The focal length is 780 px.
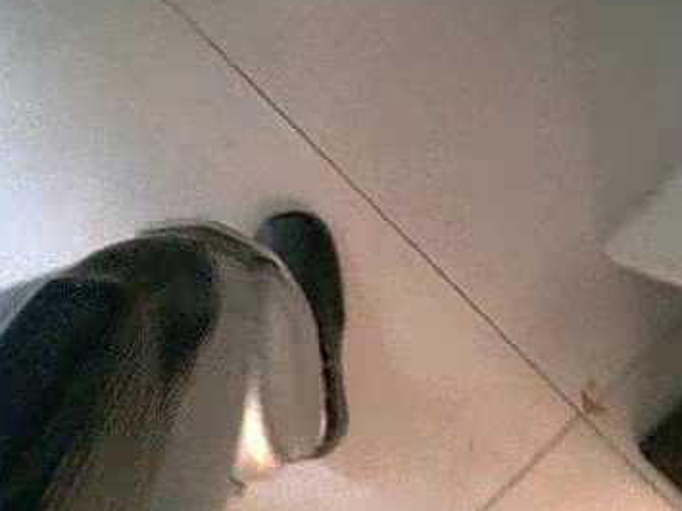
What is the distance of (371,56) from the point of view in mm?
610

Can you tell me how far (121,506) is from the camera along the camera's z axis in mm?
78

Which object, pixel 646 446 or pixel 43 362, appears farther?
pixel 646 446

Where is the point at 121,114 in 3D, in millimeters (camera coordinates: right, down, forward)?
(-171, -112, 624)

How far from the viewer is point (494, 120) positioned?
61.0 cm

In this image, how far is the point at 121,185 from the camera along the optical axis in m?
0.629

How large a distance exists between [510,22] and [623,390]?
316 millimetres

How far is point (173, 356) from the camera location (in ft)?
0.296

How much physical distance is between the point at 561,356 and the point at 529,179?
0.484ft

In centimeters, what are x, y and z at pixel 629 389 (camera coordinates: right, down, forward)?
(23.8, 11.0, 62.9)

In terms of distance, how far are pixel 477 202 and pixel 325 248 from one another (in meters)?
0.127

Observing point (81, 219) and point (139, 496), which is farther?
point (81, 219)

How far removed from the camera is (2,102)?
0.630 metres

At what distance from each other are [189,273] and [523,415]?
581 millimetres

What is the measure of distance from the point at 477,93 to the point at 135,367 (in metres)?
0.564

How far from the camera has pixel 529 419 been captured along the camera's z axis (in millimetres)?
635

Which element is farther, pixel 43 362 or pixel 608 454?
pixel 608 454

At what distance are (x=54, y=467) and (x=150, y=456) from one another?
0.024 m

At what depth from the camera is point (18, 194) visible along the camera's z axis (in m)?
0.634

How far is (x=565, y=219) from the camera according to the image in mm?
616

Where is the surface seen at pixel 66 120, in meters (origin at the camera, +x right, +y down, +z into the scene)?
(-0.215, -0.107, 0.627)
